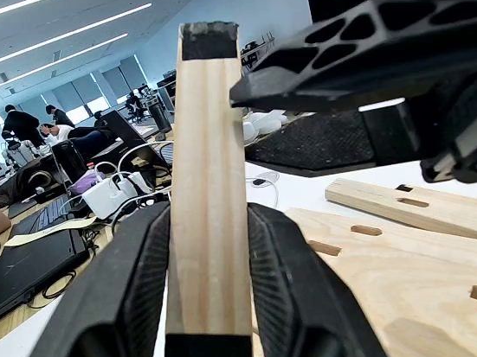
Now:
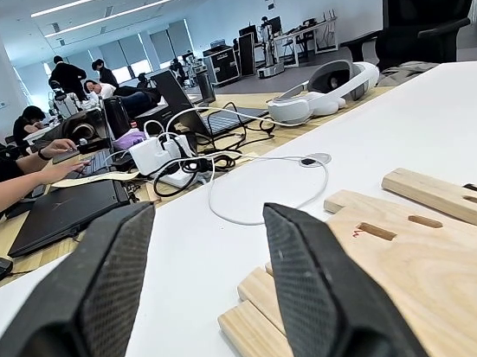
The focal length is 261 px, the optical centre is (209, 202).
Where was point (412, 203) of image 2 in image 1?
[354, 212]
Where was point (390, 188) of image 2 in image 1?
[333, 199]
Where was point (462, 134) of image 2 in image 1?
hidden
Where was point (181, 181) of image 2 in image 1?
hidden
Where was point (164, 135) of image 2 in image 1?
[116, 175]
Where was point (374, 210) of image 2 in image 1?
[320, 225]
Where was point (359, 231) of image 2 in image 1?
hidden
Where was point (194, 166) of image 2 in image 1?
[150, 202]
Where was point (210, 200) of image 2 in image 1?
hidden
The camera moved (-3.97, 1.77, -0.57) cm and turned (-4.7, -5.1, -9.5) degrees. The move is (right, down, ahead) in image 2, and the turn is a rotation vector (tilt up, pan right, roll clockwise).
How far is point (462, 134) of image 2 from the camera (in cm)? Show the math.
Same point in image 1: hidden, so can't triangulate
Depth ≈ 44.0 cm
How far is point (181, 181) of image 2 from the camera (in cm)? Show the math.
Same point in image 1: hidden, so can't triangulate
Depth ≈ 60.4 cm
